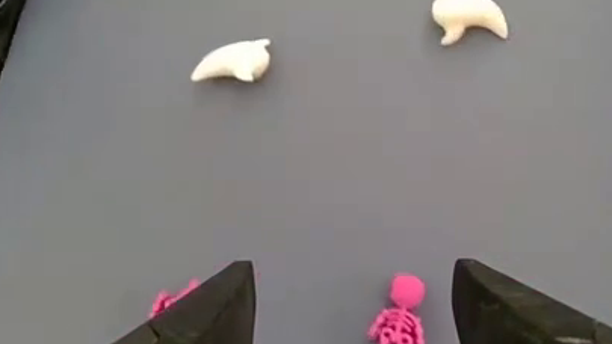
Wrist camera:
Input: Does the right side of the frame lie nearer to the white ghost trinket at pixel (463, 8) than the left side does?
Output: yes
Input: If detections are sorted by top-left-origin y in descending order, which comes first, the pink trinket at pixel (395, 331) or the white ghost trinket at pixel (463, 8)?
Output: the pink trinket
